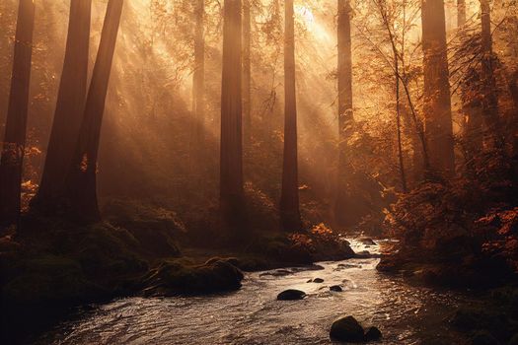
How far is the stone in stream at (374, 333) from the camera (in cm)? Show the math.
Edge pixels: (364, 334), (382, 334)
Physical size ≈ 23.6 cm
Size in the image = 382 − 364 = 18 px
Focal length ≈ 420 px
Depth = focal length × physical size / size in the image = 420 × 23.6 / 18 = 550.7 cm
